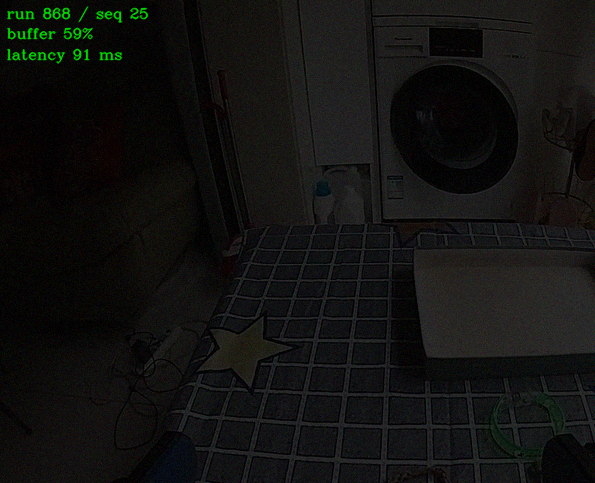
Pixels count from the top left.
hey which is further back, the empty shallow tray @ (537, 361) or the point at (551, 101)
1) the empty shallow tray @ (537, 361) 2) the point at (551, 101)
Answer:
2) the point at (551, 101)
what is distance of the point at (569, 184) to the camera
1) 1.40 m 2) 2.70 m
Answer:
1) 1.40 m
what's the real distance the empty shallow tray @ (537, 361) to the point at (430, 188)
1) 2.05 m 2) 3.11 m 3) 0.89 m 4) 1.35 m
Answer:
4) 1.35 m
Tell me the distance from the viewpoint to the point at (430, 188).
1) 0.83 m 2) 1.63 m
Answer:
2) 1.63 m
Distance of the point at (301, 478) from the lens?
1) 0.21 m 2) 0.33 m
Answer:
2) 0.33 m
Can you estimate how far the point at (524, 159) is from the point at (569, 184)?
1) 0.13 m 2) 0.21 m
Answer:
2) 0.21 m
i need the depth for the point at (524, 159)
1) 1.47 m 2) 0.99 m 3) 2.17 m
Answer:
1) 1.47 m
